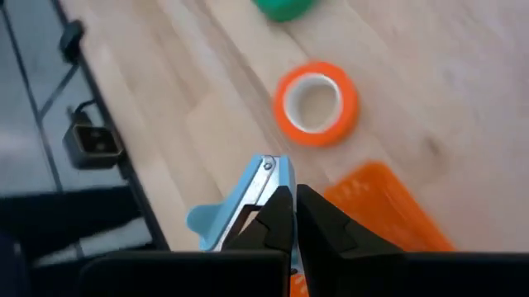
**If this photo were turned upside down, would the orange tape roll show up to the left or right of the pale-blue claw-shaped staple remover?
[1] right [2] left**
[2]

**Suppose the pale-blue claw-shaped staple remover and the orange tape roll were shifted, keeping their distances from the camera, so it looked straight through both. Which would be in front, the pale-blue claw-shaped staple remover or the orange tape roll?
[1] the orange tape roll [2] the pale-blue claw-shaped staple remover**
[2]

**Counting sideways only, which of the pale-blue claw-shaped staple remover or the orange tape roll sits farther from the right side of the frame?
[1] the pale-blue claw-shaped staple remover [2] the orange tape roll**
[1]

**Suppose a depth-based mist overlay is applied to the picture. Which of the pale-blue claw-shaped staple remover or the orange tape roll would be hidden less by the mist?
[1] the pale-blue claw-shaped staple remover [2] the orange tape roll**
[1]

**Which is safer from a crop that removes the top part of the photo, the pale-blue claw-shaped staple remover or the orange tape roll?
[1] the orange tape roll [2] the pale-blue claw-shaped staple remover**
[2]

